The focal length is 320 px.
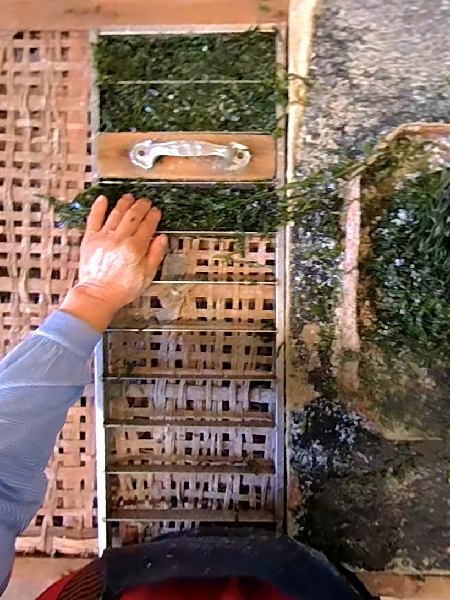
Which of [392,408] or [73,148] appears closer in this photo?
[392,408]

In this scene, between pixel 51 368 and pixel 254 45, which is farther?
pixel 254 45

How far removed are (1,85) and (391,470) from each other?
0.72m

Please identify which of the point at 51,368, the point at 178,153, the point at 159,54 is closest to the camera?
the point at 51,368

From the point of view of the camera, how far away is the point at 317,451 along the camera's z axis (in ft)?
1.33

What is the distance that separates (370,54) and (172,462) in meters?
0.58

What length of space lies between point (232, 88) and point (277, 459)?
482mm

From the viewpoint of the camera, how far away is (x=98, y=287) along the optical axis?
366mm

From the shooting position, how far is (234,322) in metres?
0.43

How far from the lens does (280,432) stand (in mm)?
410

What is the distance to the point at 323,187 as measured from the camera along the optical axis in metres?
0.39

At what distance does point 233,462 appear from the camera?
438 mm

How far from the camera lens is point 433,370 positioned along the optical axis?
384 mm

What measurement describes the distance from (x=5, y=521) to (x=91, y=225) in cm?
29.2

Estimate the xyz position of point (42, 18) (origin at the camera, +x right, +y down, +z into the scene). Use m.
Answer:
(-0.248, -0.381, 0.429)

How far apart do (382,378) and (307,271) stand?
0.524ft

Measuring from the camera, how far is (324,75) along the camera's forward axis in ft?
1.25

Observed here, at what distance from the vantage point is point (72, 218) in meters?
0.40

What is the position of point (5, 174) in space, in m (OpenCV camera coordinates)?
(-0.296, -0.169, 0.426)

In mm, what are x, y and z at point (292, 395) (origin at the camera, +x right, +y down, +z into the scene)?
(85, 121, 401)

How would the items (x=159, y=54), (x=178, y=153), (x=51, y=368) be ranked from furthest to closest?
(x=159, y=54) > (x=178, y=153) > (x=51, y=368)

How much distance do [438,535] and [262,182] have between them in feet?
1.66
